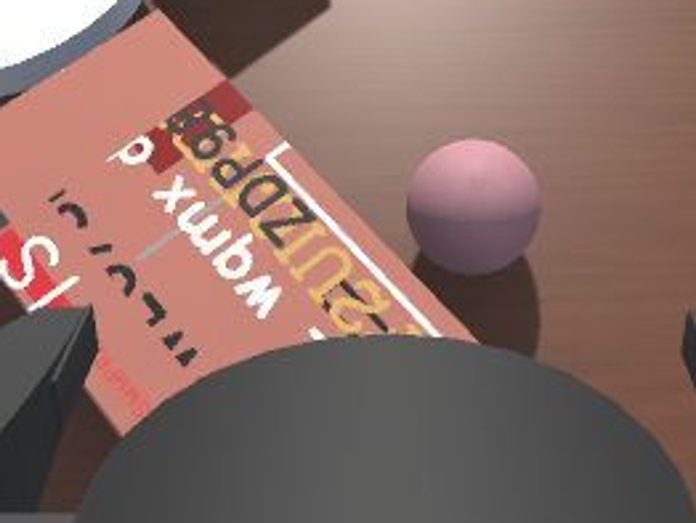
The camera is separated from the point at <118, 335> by 270 mm.
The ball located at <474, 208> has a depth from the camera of 294 mm.
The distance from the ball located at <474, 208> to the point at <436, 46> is 97 mm.
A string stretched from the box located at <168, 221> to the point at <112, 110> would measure 42 mm.
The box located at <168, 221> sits 283 mm from the camera.
